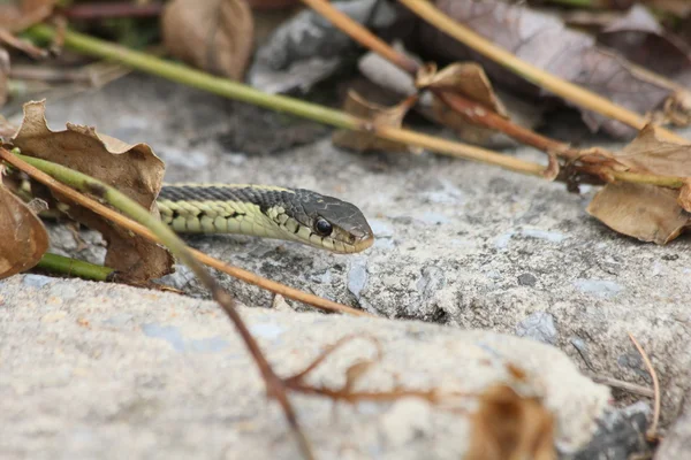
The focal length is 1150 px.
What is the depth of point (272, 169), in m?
0.348
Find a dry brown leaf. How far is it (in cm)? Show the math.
Pixel: (109, 170)
Opposite edges: (40, 101), (169, 271)
Span in the image = √((169 − 40)² + (271 − 101)²) = 213 px
Actual span ≈ 5.1 cm
Depth = focal length × actual span ÷ span in the image = 1150 × 5.1 ÷ 213 = 27.5 cm
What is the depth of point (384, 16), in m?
0.364
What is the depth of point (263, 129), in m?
0.363
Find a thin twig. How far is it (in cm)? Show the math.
Pixel: (280, 104)
Opposite edges: (31, 30), (538, 173)
Span in the image = √((538 − 31)² + (173 − 30)²) = 527 px
Actual span ≈ 15.7 cm
Depth = focal length × actual span ÷ span in the image = 1150 × 15.7 ÷ 527 = 34.3 cm
